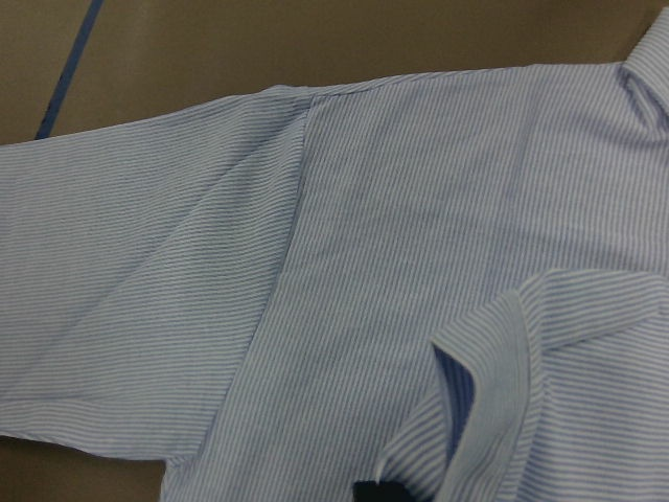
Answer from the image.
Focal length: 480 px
(1) Estimate the real-world distance between the spot at pixel (467, 419) and the spot at pixel (291, 370).
Solution: 10.9cm
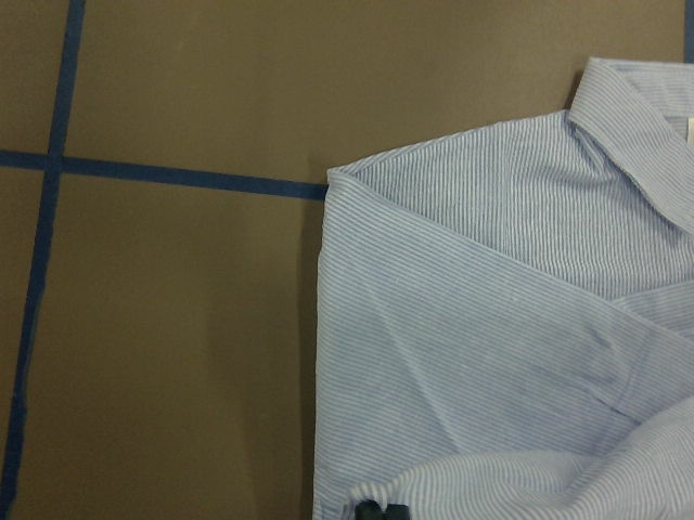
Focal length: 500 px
(2) Estimate the real-world distance between the spot at pixel (396, 339) and the spot at pixel (436, 75).
Solution: 16.9cm
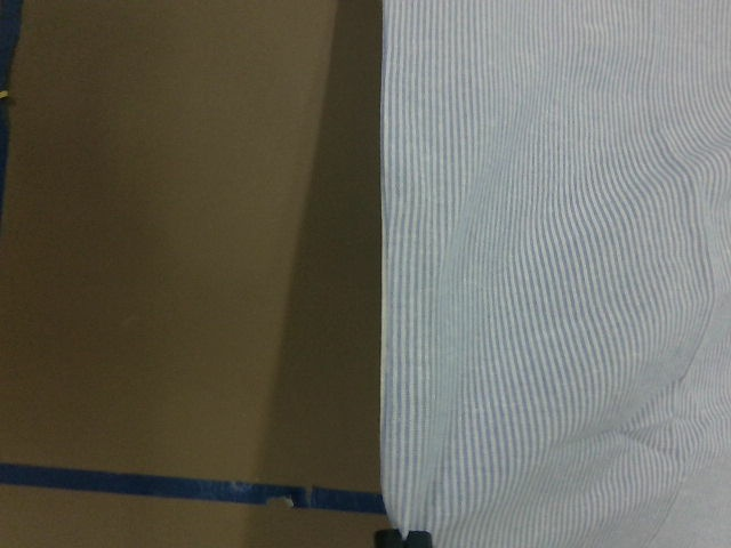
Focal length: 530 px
(3) Estimate the real-world distance between the spot at pixel (187, 363) and the spot at pixel (6, 381).
Solution: 8.1cm
